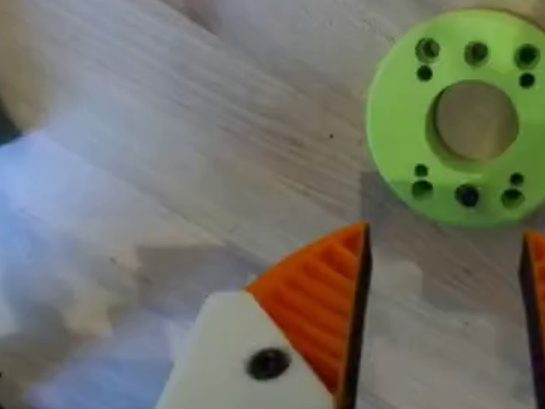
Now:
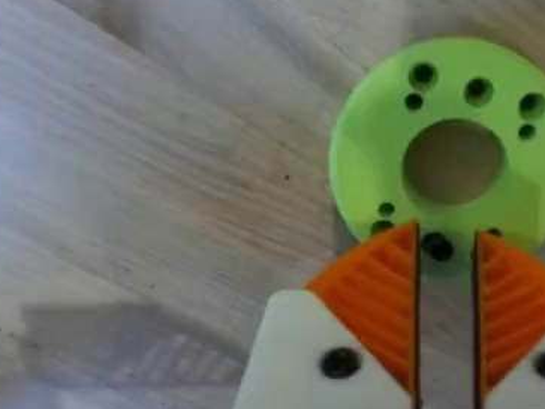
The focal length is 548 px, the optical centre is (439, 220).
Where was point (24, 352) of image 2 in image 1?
[139, 285]
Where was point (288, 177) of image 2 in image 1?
[332, 136]
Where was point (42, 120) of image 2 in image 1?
[148, 94]
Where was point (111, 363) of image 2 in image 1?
[201, 296]
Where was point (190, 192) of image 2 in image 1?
[257, 151]
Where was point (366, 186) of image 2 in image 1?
[389, 138]
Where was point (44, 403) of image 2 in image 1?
[152, 328]
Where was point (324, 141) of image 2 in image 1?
[360, 104]
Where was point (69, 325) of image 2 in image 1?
[170, 263]
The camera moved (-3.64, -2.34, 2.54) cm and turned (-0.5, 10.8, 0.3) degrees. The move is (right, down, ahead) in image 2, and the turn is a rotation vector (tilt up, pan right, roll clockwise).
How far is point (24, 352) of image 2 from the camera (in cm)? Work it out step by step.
Same point in image 1: (139, 285)
Lens distortion: small
Corrected for the turn = (139, 285) rotated by (0.5, -10.8, -0.3) degrees = (-12, 291)
Disparity in y = 291 - 352 = -61 px
Pixels from centre = 291 - 220 = 71 px
Depth = (focal length * move down - pixels from centre * move ahead) / disparity = (548 * (-2.34) - 71 * 2.54) / (-61) = (-1282.32 - 180.34) / (-61) = -1462.66 / (-61) = 24.0 cm
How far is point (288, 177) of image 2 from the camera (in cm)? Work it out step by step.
Same point in image 1: (332, 136)
Lens distortion: small
Corrected for the turn = (332, 136) rotated by (0.5, -10.8, -0.3) degrees = (219, 127)
Disparity in x = 219 - 288 = -69 px
Pixels from centre = 219 - 439 = -220 px
Depth = (focal length * move right - pixels from centre * move ahead) / disparity = (548 * (-3.64) - (-220) * 2.54) / (-69) = (-1994.72 - (-558.8)) / (-69) = -1435.92 / (-69) = 20.8 cm
